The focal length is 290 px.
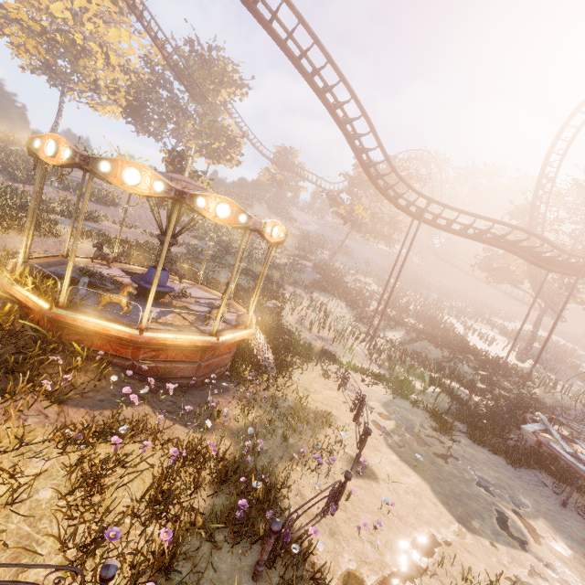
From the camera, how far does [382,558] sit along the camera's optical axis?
17.0 feet

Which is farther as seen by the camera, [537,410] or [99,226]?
[99,226]

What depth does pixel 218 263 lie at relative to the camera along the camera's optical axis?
2261 cm

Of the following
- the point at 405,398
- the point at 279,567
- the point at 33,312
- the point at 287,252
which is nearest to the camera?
the point at 279,567

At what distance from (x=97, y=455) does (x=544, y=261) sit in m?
23.8

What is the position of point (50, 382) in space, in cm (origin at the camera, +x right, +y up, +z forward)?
(-464, -173, 561)

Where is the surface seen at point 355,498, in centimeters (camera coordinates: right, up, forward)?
(134, -441, 626)

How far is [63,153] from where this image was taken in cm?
639

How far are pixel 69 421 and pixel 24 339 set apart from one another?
11.0ft

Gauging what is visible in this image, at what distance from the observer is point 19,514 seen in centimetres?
361

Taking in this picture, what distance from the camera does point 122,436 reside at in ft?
17.7

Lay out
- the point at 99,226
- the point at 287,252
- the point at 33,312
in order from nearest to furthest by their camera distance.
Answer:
1. the point at 33,312
2. the point at 99,226
3. the point at 287,252

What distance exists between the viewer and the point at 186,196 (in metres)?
6.70

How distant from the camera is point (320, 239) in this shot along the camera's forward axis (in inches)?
2147

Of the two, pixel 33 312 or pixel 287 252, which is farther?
pixel 287 252

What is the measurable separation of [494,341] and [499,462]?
2976 centimetres

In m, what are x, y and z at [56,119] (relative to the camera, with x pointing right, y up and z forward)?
(-30.29, 22.21, 37.50)

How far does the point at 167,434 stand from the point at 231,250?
23.7 meters

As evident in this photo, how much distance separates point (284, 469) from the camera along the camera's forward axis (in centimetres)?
623

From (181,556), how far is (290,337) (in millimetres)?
12161

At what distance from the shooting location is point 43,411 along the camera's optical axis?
16.9ft

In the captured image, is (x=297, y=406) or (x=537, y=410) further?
(x=537, y=410)

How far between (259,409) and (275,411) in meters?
0.56
